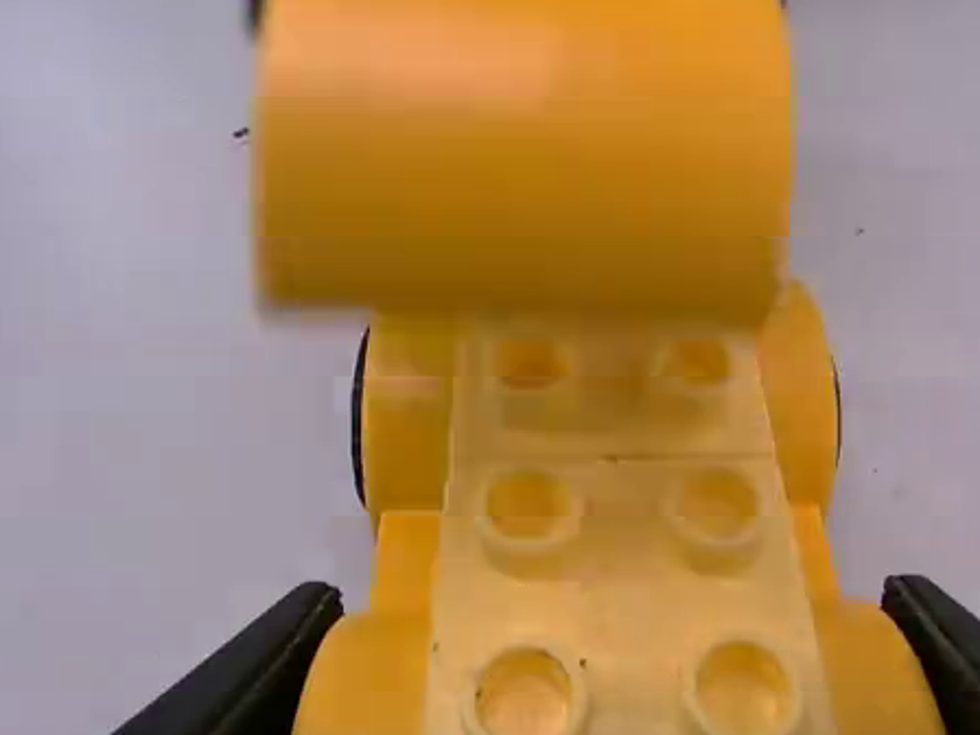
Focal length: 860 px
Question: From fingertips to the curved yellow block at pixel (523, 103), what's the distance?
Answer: Around 6.3 cm to the curved yellow block at pixel (523, 103).

